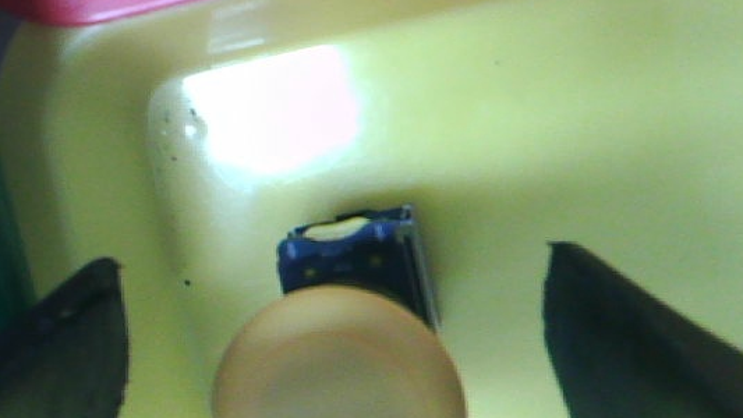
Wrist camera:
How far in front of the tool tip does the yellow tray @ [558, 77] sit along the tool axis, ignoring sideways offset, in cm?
6.3 centimeters
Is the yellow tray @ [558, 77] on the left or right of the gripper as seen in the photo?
right
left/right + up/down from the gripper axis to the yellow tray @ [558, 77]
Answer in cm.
right 5.3 centimeters, up 2.1 centimeters
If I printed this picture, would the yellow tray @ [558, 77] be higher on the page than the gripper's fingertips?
yes
